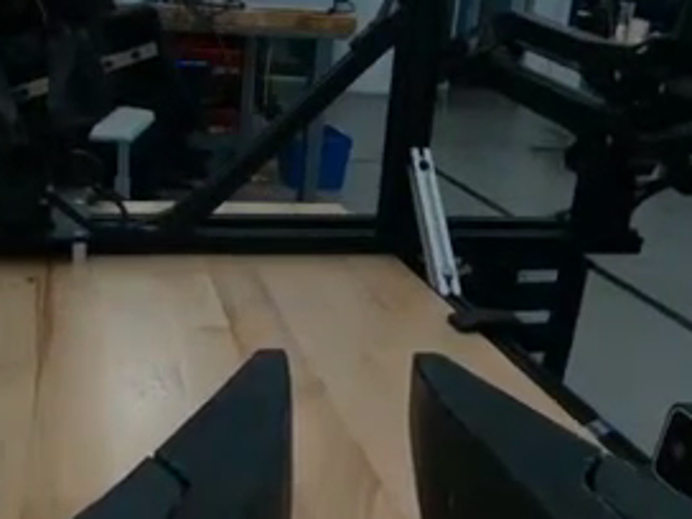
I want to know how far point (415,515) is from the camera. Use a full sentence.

Point (415,515) lies at roughly 16.7 inches from the camera.

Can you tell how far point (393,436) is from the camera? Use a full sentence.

Along the camera's viewing axis, point (393,436) is 19.6 inches out.

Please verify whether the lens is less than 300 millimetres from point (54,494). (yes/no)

No.

